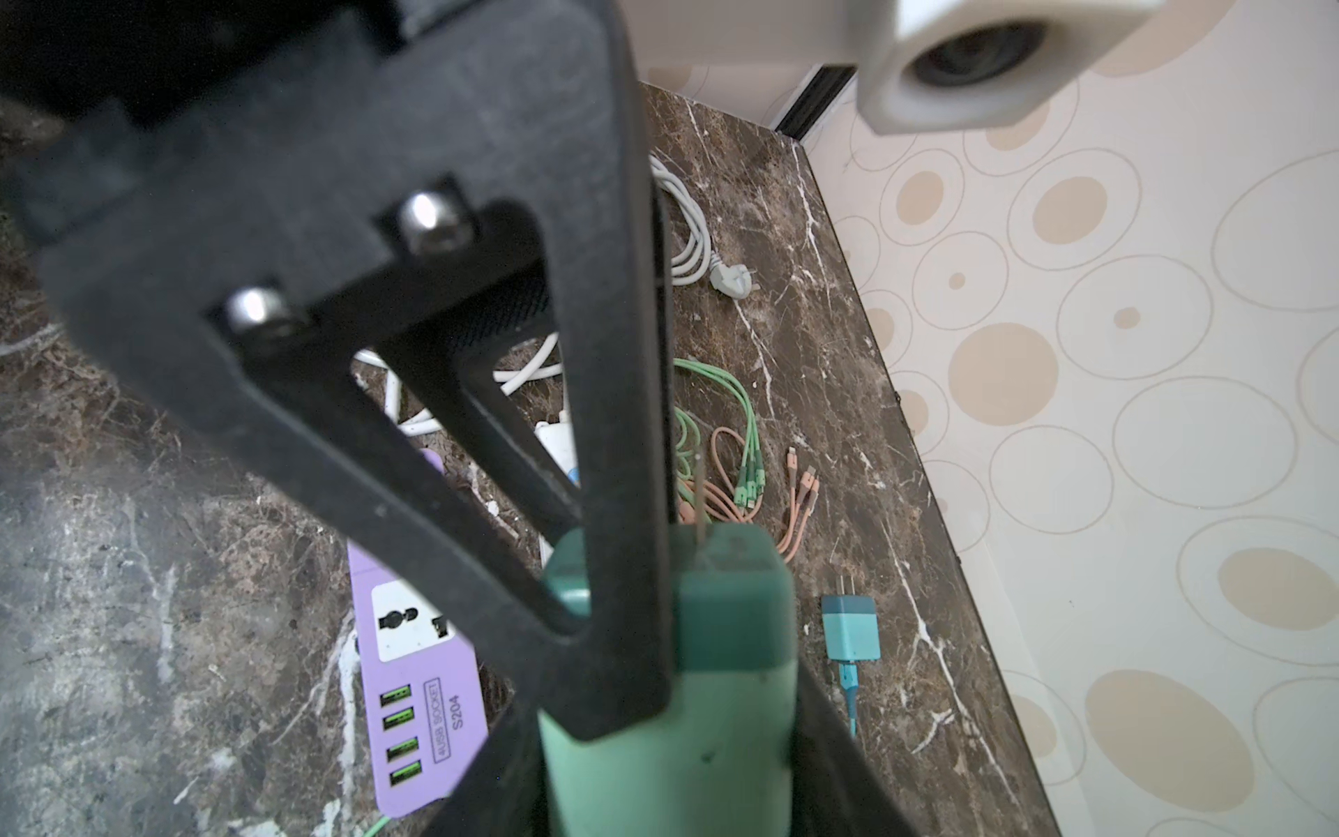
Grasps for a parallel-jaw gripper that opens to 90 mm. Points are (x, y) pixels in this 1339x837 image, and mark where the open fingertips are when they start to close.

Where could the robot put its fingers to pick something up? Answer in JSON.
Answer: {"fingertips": [[808, 638], [876, 665]]}

